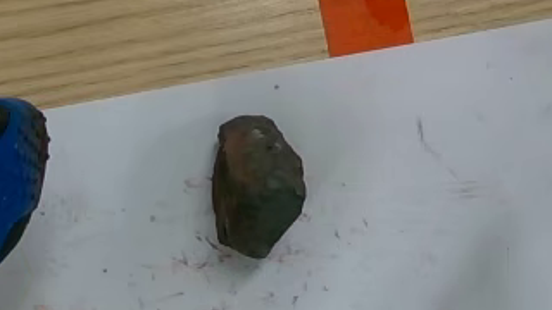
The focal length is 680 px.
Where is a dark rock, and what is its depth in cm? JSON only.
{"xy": [259, 193], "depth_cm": 12.7}
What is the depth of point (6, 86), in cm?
14.8
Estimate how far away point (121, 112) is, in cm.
14.9
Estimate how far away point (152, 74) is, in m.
0.151
